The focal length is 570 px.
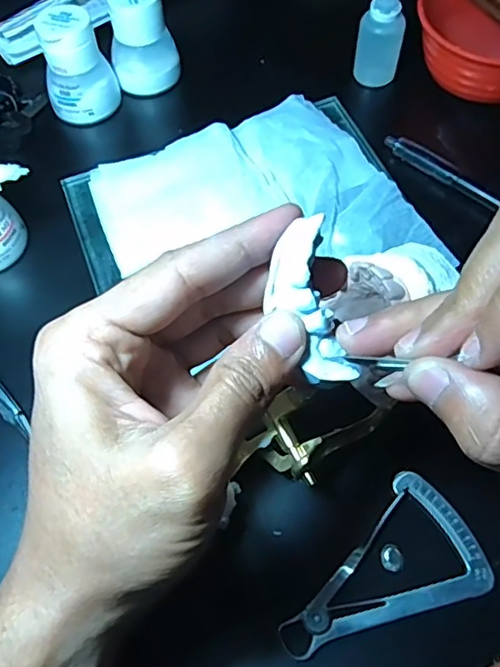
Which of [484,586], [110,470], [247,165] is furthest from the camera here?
[247,165]

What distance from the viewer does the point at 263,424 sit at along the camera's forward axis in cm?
28.2

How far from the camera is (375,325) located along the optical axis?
0.18 metres

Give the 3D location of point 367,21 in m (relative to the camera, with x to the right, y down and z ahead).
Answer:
(0.079, -0.212, 0.400)

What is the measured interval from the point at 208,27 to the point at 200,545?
54.0cm

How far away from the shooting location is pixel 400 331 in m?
0.18

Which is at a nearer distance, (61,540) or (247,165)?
(61,540)

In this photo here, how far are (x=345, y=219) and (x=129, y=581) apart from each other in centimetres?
25.3

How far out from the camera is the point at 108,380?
0.17 m

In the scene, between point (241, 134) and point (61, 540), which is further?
point (241, 134)

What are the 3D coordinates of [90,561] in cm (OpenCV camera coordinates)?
(-4.6, 6.5, 16.1)

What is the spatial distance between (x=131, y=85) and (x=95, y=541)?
1.209ft

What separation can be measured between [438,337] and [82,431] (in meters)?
0.11

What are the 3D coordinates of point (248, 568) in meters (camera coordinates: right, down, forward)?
(-0.001, 0.115, 0.276)

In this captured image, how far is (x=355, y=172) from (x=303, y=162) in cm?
3.4

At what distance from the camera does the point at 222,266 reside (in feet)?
0.61

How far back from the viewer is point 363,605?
259 millimetres

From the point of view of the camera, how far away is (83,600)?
0.537 feet

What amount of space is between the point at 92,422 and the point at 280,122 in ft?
0.93

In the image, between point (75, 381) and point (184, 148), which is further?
point (184, 148)

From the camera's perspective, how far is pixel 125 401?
176 mm

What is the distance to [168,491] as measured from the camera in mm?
154

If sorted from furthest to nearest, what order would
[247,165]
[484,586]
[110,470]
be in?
1. [247,165]
2. [484,586]
3. [110,470]
